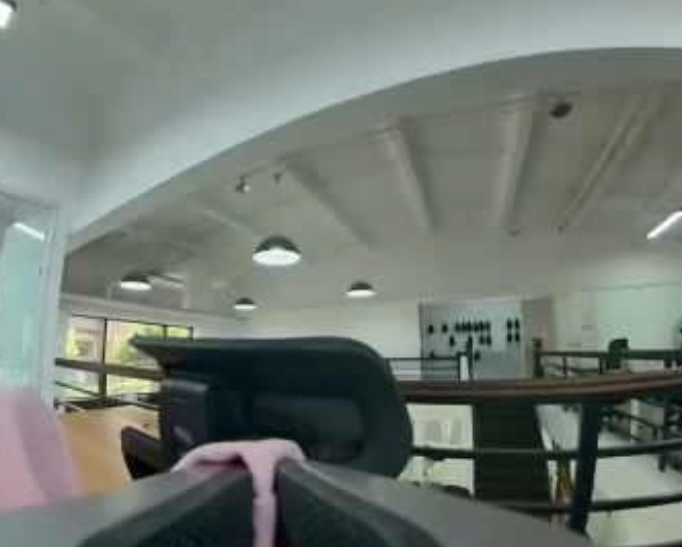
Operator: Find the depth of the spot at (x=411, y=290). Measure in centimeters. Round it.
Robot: 708
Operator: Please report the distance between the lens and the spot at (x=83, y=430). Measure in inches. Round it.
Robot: 34
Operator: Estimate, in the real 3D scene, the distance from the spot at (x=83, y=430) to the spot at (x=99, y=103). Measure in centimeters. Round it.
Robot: 361
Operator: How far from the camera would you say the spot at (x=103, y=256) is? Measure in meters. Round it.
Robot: 4.91
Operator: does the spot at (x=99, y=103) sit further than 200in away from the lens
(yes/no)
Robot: No
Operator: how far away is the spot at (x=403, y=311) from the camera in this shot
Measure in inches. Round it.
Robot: 284
